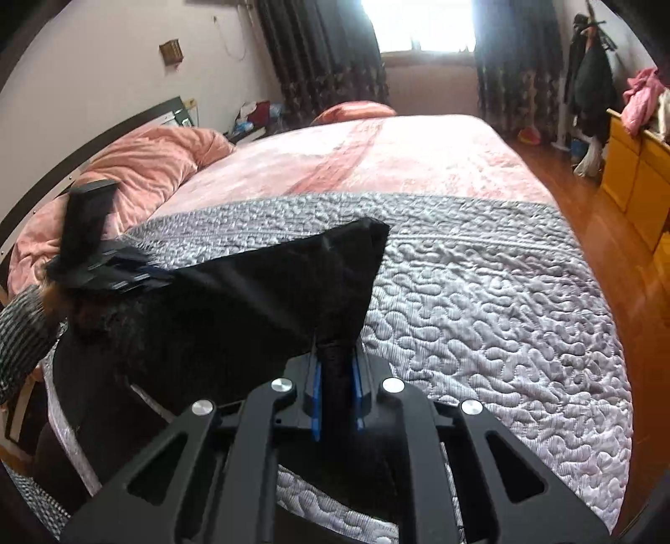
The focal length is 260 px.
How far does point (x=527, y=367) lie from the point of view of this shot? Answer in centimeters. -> I'd estimate 21 cm.
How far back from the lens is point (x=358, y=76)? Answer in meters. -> It's roughly 2.10 m from the lens.
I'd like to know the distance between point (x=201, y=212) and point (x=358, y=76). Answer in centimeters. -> About 245 cm, straight-line.
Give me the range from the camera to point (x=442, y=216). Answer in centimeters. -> Looks like 42 cm.
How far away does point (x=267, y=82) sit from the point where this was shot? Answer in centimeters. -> Its depth is about 220 cm.
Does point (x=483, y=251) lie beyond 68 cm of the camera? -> no
